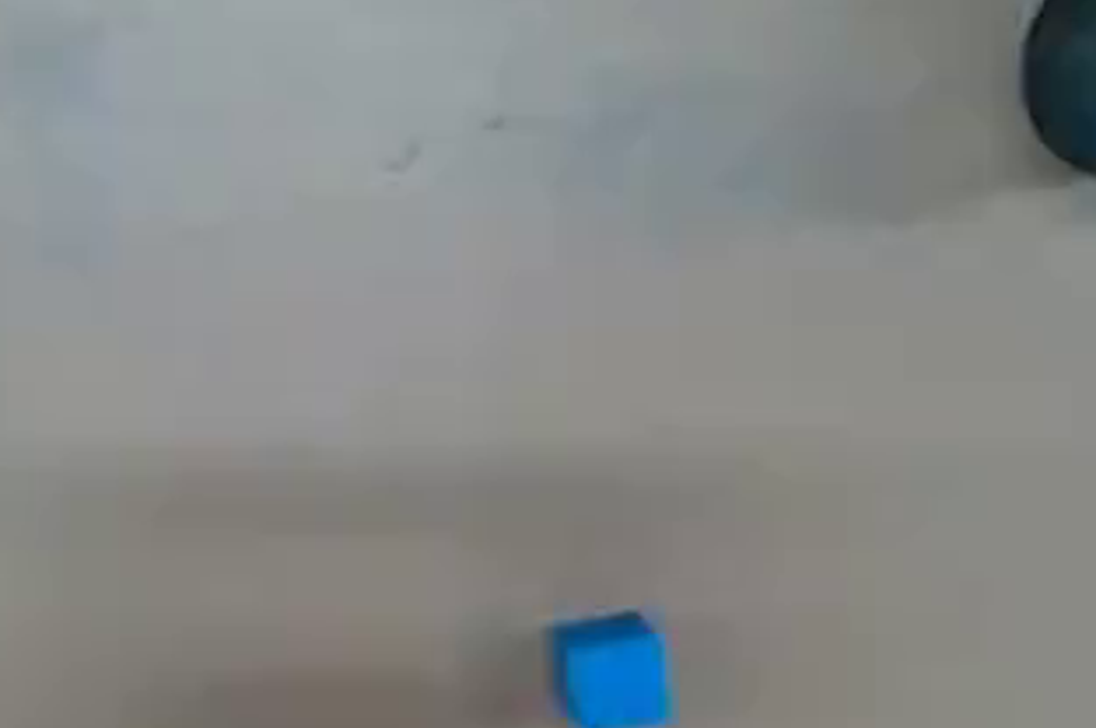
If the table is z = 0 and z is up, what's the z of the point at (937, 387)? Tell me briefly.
Its height is 0.0 cm.
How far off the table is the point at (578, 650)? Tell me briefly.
Its height is 3.0 cm.
